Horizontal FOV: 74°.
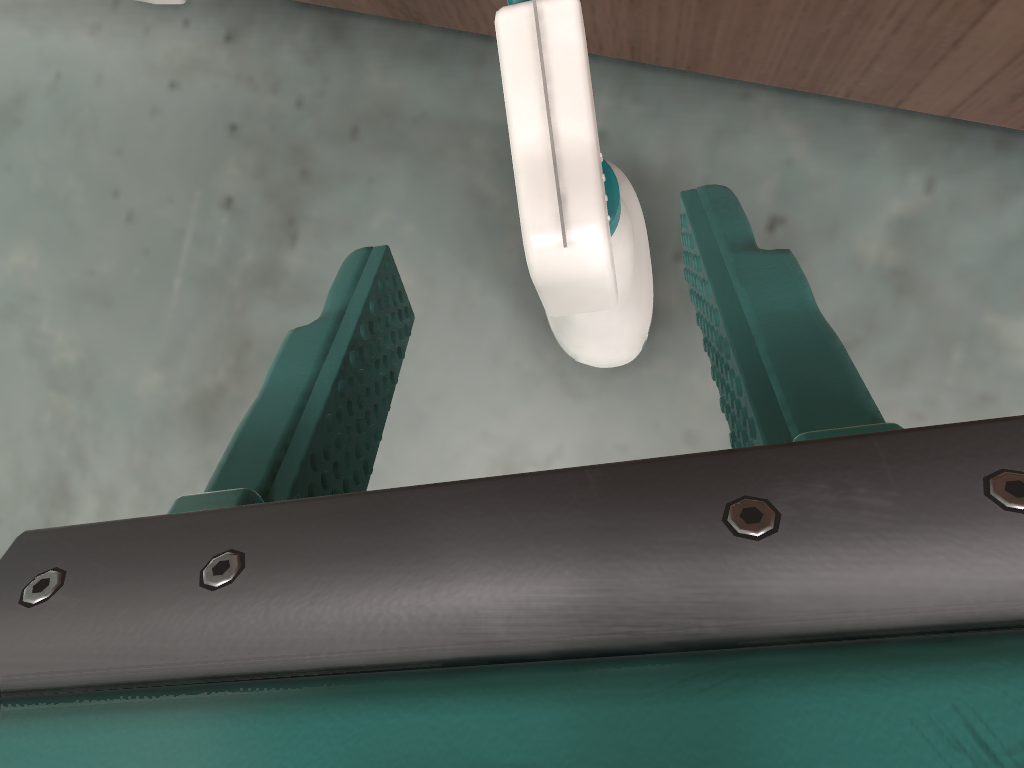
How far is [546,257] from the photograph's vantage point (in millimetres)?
190

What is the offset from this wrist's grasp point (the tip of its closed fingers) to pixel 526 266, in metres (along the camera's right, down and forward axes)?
(0.004, -0.051, 0.308)

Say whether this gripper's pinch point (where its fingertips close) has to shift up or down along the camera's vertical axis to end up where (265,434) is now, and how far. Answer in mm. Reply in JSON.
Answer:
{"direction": "down", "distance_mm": 35}

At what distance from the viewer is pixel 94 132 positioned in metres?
0.517

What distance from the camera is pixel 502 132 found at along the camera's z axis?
0.461m

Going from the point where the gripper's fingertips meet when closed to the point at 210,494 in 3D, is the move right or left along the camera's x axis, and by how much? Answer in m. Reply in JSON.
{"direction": "left", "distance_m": 0.046}

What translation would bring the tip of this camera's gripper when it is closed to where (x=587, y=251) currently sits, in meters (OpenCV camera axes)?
(0.015, -0.009, 0.038)

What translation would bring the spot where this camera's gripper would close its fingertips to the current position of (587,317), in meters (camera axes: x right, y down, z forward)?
(0.028, -0.002, 0.158)

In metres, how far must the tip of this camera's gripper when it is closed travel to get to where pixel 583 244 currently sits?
0.041

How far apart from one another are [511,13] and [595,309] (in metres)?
0.088

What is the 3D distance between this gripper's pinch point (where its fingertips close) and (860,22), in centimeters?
28.8

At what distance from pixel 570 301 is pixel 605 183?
4.4 centimetres

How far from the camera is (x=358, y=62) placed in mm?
479

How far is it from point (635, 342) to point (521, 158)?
166 millimetres

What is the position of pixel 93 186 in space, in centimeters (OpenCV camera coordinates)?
(-31.7, -15.0, 51.8)

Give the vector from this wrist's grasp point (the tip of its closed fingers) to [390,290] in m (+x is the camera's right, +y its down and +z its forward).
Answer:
(-0.032, 0.008, -0.004)

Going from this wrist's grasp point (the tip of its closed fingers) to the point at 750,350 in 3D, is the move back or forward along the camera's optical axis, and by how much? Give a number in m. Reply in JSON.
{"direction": "back", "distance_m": 0.054}

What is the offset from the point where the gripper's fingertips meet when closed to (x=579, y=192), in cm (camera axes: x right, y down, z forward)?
(1.3, -2.4, 3.5)

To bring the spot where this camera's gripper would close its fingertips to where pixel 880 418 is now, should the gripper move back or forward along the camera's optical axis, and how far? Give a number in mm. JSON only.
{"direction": "back", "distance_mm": 69}

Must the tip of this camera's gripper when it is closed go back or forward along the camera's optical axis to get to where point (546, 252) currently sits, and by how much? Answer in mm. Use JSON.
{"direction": "forward", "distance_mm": 39}
